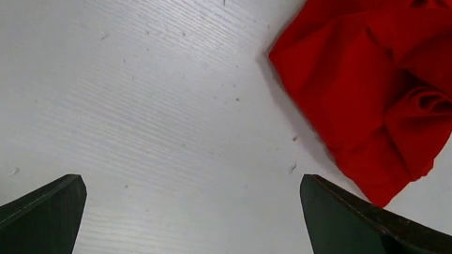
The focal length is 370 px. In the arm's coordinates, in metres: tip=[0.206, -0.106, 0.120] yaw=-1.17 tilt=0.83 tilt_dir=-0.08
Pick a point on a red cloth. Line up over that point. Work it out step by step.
Red cloth: pixel (391, 50)
Where the gripper would land: (119, 140)
Offset right in the image ≈ 0.219 m
Offset up in the image ≈ 0.064 m
Image right, in the arm's axes = (cos(yaw), sin(yaw)) = (cos(-1.17), sin(-1.17)) = (0.390, -0.921)
Image up, in the arm's axes = (-sin(yaw), cos(yaw)) = (0.921, 0.390)
Move = offset right × image right + offset up × image up = 0.219 × (0.390, -0.921) + 0.064 × (0.921, 0.390) = (0.144, -0.177) m
Target = tip + move = (0.206, -0.106) + (0.144, -0.177) = (0.350, -0.283) m
Length of the move = √(0.144² + (-0.177)²) = 0.228 m
Already lined up (within 0.02 m)? 0.228 ≥ 0.02, so no
